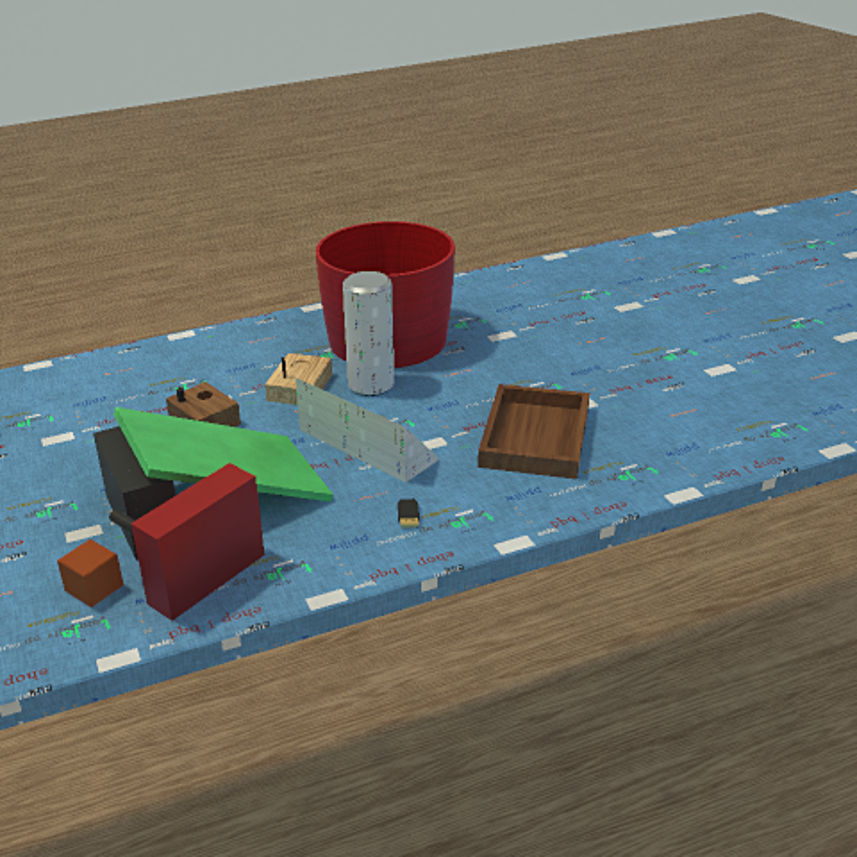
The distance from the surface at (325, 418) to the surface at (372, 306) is 13.4 centimeters.
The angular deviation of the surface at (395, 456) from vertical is 0°.
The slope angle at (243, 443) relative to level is 27°.
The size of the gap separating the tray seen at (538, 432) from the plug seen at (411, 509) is 8.8 centimeters.
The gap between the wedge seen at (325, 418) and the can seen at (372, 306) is 3.8 centimeters.
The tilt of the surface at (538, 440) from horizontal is 0°.
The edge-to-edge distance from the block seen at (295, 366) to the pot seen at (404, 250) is 3.0 centimeters.
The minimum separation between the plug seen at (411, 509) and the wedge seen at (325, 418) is 3.7 centimeters.
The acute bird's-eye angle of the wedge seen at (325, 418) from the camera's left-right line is 40°.
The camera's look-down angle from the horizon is 33°.
